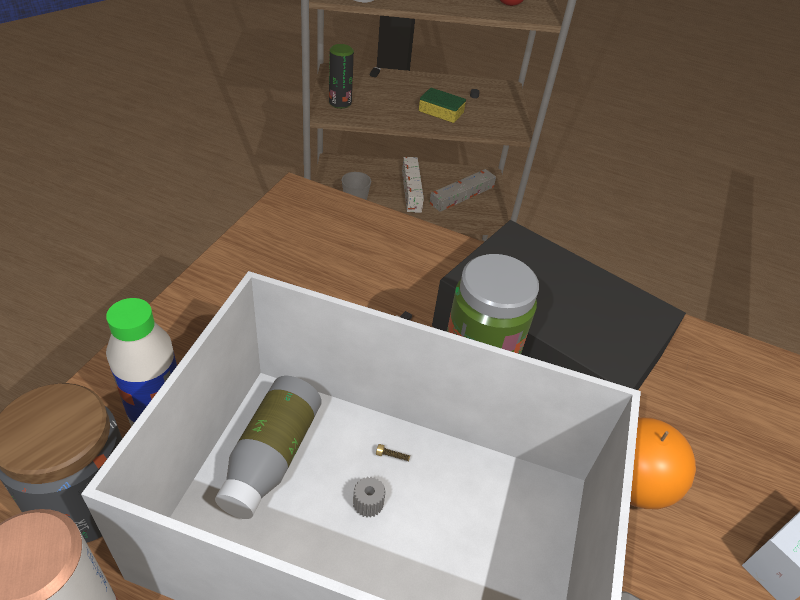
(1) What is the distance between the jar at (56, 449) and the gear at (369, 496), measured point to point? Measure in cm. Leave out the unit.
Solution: 21.4
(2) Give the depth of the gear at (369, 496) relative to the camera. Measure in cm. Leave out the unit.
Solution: 49.8
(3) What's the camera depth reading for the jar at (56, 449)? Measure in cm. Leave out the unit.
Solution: 41.8
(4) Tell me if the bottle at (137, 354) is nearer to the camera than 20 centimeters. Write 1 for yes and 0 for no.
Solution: 0
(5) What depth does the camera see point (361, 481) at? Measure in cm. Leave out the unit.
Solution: 50.6
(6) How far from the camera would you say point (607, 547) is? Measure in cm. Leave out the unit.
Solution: 40.4
